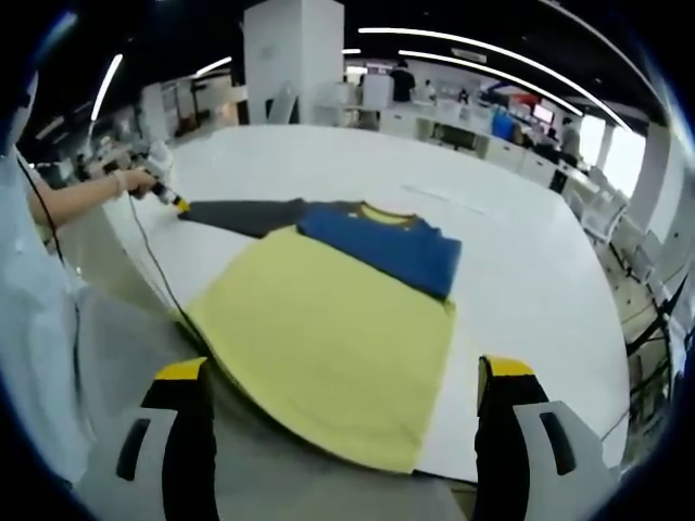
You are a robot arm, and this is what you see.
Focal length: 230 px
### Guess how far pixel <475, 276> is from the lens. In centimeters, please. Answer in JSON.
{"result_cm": 35.6}

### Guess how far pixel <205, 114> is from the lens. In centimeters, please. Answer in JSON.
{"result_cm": 433.6}

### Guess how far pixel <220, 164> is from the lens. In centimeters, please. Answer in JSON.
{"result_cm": 76.4}

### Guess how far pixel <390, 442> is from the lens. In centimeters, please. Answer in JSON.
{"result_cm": 17.9}

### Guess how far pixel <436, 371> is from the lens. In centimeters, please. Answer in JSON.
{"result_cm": 23.8}

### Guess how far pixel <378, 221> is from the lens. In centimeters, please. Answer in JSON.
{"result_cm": 45.6}

